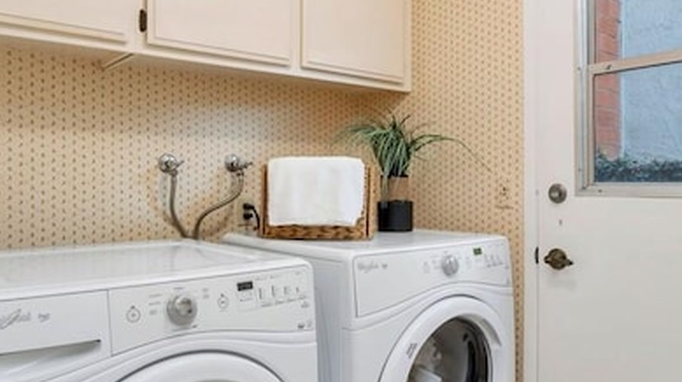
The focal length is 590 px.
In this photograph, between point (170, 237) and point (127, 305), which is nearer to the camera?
point (127, 305)

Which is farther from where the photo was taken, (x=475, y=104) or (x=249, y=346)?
(x=475, y=104)

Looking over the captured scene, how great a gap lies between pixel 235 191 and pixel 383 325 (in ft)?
3.01

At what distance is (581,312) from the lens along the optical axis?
69.1 inches

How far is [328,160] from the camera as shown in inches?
70.9

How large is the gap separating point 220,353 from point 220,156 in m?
1.07

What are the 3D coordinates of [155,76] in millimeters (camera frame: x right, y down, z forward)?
(-627, -389, 2007)

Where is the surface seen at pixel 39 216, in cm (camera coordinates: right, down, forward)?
(-89, 7, 179)

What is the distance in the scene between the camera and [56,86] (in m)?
1.82

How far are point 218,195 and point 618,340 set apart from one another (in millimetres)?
1389

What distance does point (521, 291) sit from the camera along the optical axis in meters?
1.92

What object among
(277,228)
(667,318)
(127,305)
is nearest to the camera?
(127,305)

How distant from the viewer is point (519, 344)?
1.93 metres

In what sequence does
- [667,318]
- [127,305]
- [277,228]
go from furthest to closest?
1. [277,228]
2. [667,318]
3. [127,305]

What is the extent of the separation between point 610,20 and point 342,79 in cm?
90

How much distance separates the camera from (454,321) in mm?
1786

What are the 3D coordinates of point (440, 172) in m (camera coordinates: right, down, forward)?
(0.38, -0.07, 2.25)

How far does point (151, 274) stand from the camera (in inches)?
47.2

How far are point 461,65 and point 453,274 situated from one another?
84cm

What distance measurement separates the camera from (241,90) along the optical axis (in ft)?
7.24

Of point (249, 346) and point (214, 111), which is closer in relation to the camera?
point (249, 346)

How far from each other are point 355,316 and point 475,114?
965 millimetres

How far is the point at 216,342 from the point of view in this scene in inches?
47.1
